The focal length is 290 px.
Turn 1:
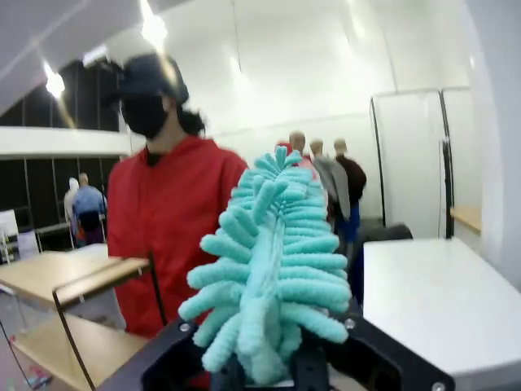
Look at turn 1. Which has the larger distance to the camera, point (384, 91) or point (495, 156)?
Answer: I'd go with point (384, 91).
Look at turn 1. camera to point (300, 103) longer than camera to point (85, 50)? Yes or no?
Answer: yes
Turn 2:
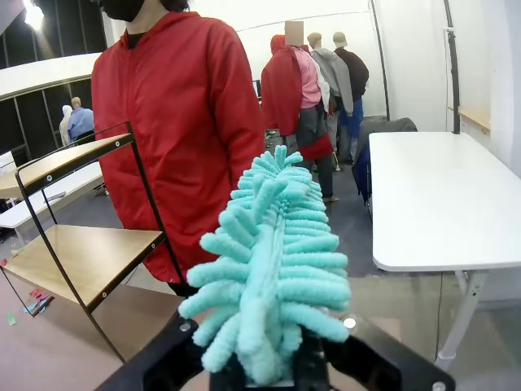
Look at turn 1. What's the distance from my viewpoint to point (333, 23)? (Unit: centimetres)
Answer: Maybe 492 centimeters.
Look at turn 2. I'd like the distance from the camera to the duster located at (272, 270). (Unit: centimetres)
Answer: It's about 10 centimeters away.
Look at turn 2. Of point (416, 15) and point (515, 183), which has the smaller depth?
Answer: Point (515, 183) is closer to the camera.
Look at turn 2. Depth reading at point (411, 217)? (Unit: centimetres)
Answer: Around 68 centimeters.
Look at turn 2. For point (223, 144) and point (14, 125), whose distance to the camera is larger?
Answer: Point (14, 125) is deeper.
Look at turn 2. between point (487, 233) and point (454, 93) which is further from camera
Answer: My answer is point (454, 93).
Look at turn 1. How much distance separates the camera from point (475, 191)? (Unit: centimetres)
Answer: It's 281 centimeters away.
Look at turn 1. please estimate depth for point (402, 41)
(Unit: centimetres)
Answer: Roughly 475 centimeters.
